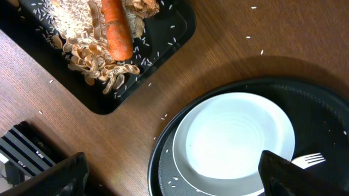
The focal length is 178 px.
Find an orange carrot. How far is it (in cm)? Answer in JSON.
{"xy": [116, 30], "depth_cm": 21.7}
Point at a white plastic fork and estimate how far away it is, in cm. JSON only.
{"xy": [308, 159], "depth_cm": 29.2}
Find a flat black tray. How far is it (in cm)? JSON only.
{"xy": [163, 37], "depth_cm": 25.1}
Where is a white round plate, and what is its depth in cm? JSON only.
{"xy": [234, 135], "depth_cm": 28.7}
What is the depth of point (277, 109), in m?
0.27
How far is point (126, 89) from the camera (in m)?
0.28
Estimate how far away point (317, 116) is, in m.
0.27
